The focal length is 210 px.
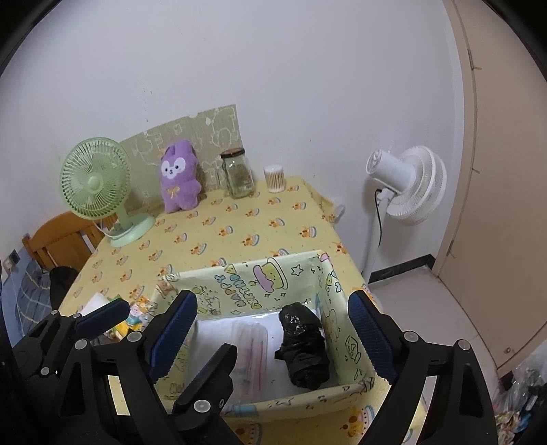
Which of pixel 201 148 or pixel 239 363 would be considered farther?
pixel 201 148

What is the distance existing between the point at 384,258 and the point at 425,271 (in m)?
0.411

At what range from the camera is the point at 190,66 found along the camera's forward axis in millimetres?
463

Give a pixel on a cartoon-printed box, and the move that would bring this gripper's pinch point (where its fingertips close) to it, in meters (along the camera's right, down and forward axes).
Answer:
(239, 270), offset (-0.036, 0.002, 0.096)

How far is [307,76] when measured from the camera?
0.527 metres

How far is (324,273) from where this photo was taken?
20.7 cm

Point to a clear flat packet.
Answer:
(246, 339)

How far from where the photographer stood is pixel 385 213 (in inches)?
26.20

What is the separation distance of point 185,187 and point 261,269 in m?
0.470

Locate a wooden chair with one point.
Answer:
[58, 236]

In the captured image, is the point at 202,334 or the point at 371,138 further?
the point at 371,138

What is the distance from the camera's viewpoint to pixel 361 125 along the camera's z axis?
24.90 inches

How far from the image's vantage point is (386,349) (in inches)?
2.57

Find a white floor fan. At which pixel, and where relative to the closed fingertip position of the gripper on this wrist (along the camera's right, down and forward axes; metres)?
(407, 185), offset (0.432, -0.198, 0.432)

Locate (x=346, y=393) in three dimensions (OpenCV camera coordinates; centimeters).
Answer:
(4.9, 10.3, 10.3)

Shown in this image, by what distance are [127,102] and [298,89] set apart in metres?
0.578

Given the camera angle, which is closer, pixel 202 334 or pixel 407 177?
pixel 202 334

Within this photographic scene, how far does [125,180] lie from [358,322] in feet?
1.885

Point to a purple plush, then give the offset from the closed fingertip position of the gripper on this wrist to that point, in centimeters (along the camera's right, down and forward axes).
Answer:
(178, 180), offset (-28.1, -20.2, 44.1)

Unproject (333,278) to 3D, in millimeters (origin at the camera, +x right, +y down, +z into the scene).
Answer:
(58, 40, 190)

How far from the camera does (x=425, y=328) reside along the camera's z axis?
0.813 metres

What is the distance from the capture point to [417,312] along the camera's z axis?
35.84 inches
